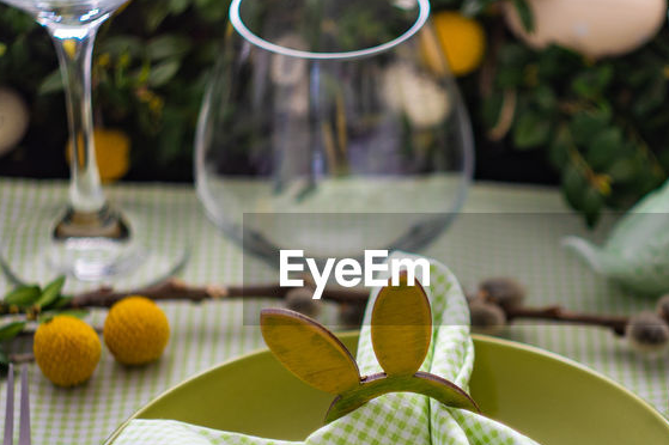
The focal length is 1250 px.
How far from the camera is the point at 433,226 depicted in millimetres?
669

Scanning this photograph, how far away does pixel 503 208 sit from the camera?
0.75 meters

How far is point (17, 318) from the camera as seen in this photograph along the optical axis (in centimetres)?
66

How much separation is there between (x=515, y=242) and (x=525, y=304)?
65mm

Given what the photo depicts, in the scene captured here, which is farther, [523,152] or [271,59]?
[523,152]

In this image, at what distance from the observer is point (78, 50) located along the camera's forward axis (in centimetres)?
65

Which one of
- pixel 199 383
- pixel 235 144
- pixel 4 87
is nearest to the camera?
pixel 199 383

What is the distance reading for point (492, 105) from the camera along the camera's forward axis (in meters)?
0.74

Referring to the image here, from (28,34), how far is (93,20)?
0.51ft

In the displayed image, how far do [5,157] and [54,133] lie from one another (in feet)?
0.11

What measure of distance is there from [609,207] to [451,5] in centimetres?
15

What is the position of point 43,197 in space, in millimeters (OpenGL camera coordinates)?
(-172, 14, -771)

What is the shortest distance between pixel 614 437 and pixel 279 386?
0.15m

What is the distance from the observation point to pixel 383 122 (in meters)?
0.63

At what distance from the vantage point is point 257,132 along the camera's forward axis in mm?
641

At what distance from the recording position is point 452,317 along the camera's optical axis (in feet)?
1.78

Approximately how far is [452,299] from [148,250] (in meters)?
0.24

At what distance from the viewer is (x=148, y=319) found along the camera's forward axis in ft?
2.04

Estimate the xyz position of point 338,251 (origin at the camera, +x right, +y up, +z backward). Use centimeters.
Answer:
(0, -2, -66)

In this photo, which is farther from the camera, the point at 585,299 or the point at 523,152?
the point at 523,152

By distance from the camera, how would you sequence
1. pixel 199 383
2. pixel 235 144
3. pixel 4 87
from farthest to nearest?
pixel 4 87 > pixel 235 144 > pixel 199 383

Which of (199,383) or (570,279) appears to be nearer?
(199,383)

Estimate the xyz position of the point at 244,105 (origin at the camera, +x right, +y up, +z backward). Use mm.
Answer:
(-44, 58, -635)
